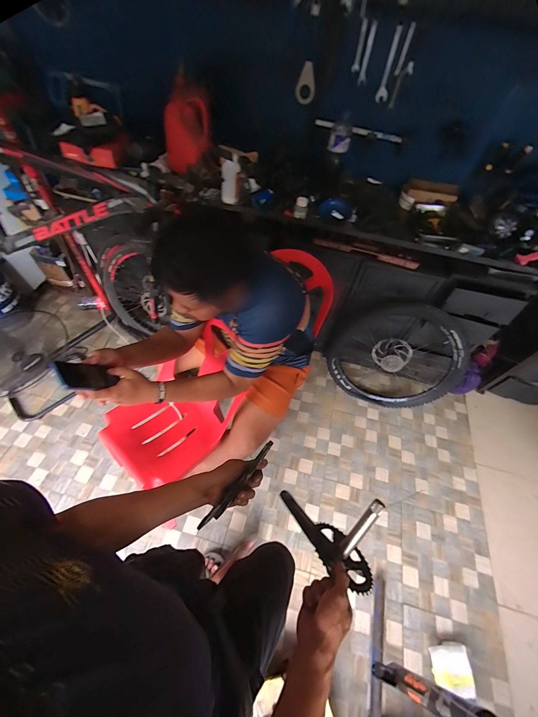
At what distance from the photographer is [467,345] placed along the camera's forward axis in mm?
1352

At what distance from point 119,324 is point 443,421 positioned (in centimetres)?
209.4

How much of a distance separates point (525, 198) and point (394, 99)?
27.87 inches

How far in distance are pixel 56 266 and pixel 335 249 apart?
5.956ft

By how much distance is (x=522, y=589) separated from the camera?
1.214 metres

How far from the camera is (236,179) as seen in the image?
1079 mm

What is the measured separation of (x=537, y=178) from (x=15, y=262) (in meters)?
2.878

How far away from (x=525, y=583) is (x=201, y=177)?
214.3 centimetres

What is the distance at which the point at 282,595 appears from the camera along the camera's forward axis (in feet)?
2.036

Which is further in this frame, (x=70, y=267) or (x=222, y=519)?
(x=70, y=267)

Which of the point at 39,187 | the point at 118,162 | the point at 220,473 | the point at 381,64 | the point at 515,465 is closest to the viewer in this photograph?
the point at 220,473

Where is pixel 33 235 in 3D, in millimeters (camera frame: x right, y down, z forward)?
(-841, -438, 975)

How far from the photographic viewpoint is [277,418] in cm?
103.5

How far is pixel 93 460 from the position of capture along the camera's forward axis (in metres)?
1.377

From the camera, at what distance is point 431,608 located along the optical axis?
1.152m

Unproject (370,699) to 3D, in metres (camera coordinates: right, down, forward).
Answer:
(0.366, 1.227, 0.981)

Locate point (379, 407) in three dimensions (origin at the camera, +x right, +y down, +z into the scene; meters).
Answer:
(0.662, 0.293, 1.637)

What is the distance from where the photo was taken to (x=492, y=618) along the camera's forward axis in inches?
43.91

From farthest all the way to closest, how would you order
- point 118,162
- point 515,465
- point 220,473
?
point 515,465 > point 118,162 > point 220,473

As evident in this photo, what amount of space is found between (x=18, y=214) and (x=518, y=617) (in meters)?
2.440

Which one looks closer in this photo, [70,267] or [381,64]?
[381,64]

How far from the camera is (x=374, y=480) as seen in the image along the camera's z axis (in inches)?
55.57
